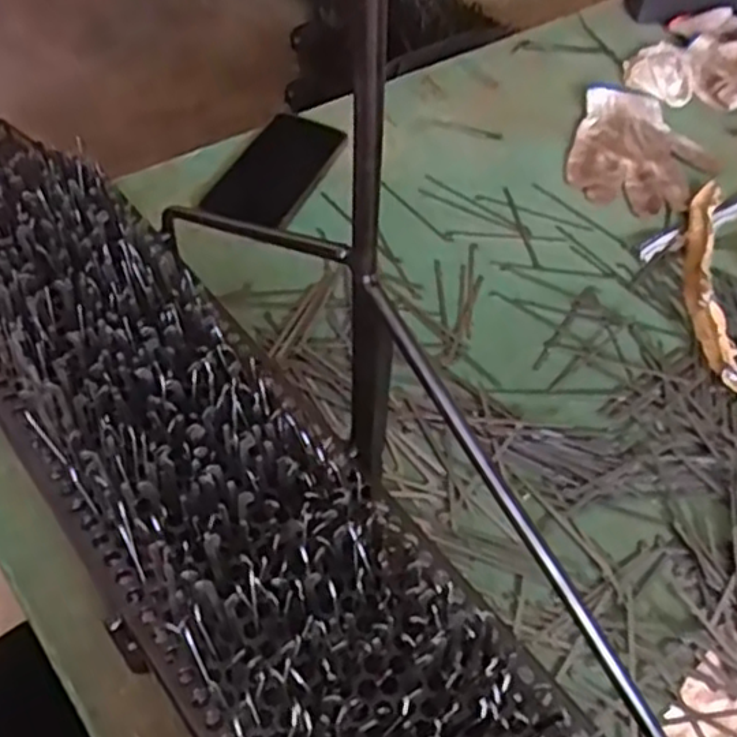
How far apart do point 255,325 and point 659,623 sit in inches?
13.89

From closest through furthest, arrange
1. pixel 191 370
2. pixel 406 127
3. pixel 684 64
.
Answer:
pixel 191 370, pixel 406 127, pixel 684 64

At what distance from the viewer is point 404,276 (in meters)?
0.68

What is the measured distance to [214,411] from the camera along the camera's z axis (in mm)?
409

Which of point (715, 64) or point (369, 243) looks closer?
point (369, 243)

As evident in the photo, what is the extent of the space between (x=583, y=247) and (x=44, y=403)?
478 millimetres

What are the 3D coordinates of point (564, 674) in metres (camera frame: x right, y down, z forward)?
(0.113, 0.177, 0.471)

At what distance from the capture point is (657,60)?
0.90 metres

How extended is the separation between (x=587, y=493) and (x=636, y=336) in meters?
0.16

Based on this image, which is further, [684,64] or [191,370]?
[684,64]

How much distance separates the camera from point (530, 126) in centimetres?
82.3

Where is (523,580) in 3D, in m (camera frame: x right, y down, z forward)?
(0.097, 0.133, 0.509)

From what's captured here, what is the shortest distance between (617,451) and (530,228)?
0.791 ft

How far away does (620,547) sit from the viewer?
0.53 metres

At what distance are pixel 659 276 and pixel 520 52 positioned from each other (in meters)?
0.36

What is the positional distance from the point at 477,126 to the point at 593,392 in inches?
13.71

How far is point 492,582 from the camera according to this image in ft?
1.66

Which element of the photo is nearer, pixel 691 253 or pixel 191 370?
pixel 191 370

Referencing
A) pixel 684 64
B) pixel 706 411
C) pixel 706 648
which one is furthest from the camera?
pixel 684 64

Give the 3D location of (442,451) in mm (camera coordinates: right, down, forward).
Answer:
(52, 58, 567)

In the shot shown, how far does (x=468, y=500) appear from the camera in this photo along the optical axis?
54.1cm

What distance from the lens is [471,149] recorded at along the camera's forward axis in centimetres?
80.4

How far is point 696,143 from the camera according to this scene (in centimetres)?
82.6
